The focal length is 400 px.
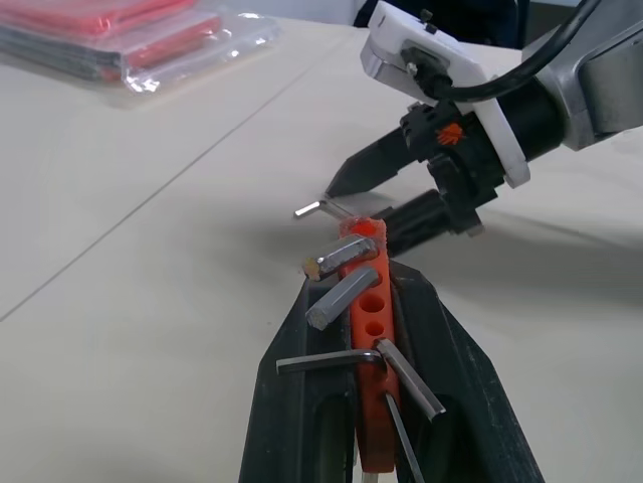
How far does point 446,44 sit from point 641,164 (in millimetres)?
276

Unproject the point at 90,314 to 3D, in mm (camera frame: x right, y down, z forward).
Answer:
(-118, 37, 202)

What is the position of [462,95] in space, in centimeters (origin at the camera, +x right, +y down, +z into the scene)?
(5.4, -5.7, 15.1)

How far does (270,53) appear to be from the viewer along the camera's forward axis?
511 millimetres

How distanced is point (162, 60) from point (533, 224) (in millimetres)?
384

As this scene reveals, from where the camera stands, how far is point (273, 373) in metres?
0.062

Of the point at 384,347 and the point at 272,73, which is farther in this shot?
the point at 272,73

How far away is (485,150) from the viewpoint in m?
0.181

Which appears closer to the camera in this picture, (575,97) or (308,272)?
(308,272)

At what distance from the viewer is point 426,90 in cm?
16.0

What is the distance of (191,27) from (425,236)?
396mm

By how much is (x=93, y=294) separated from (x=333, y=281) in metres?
0.186

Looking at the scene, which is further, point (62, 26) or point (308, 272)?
point (62, 26)

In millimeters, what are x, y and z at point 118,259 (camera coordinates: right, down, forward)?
(-119, 9, 232)

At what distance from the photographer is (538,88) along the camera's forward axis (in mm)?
179

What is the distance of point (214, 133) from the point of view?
0.348m

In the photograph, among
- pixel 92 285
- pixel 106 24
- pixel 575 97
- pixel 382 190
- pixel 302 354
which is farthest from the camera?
pixel 106 24

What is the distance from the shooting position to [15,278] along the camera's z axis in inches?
8.62

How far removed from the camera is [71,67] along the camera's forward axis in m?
0.416

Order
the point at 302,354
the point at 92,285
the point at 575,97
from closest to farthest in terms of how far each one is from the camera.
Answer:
1. the point at 302,354
2. the point at 575,97
3. the point at 92,285

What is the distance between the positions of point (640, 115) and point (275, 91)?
334 millimetres

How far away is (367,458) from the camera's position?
0.218 feet

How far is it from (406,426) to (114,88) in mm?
452
